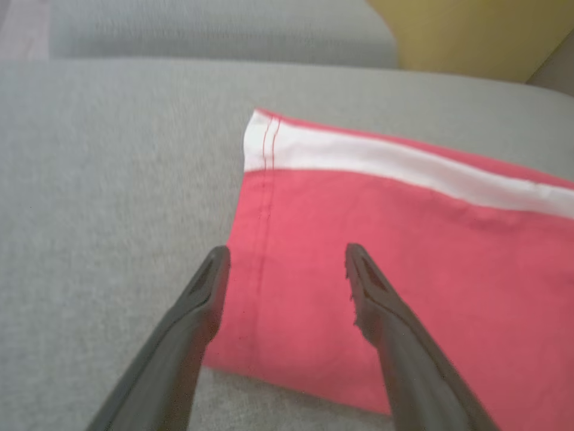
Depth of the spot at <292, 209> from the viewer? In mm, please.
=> 159
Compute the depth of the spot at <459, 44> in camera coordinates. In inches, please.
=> 20.2
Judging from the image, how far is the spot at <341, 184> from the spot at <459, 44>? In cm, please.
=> 52.2
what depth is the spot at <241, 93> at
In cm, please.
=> 24.1
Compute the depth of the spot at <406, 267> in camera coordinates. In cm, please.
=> 15.2
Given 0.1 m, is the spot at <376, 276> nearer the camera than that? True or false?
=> True.
